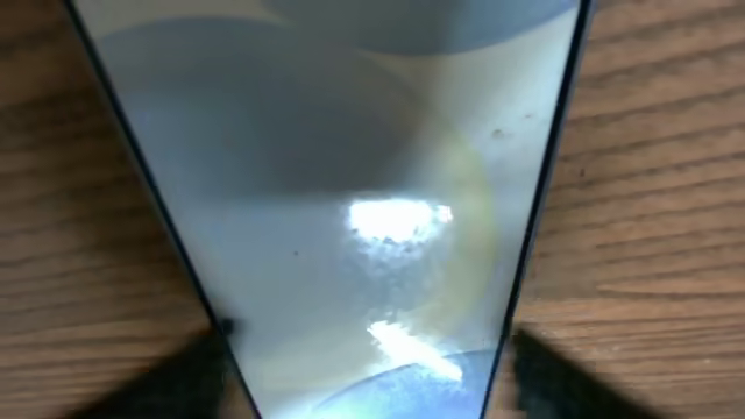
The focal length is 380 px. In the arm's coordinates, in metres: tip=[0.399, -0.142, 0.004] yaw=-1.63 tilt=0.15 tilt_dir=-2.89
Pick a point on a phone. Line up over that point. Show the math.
Phone: pixel (340, 123)
Where the gripper would land: (369, 337)
Gap right in the picture: about -0.004 m
Gap up in the picture: about 0.059 m
Picture right, in the arm's axes = (cos(yaw), sin(yaw)) = (cos(-1.63), sin(-1.63)) = (-0.059, -0.998)
Picture up, in the arm's axes = (-sin(yaw), cos(yaw)) = (0.998, -0.059)
Move = gap right * picture right + gap up * picture up = -0.004 * (-0.059, -0.998) + 0.059 * (0.998, -0.059) = (0.059, 0.001) m
Goal = tip + move = (0.399, -0.142) + (0.059, 0.001) = (0.458, -0.141) m
Distance to move = sqrt(0.059^2 + 0.001^2) = 0.059 m
Lined up already (within 0.02 m)? 0.059 >= 0.02, so no
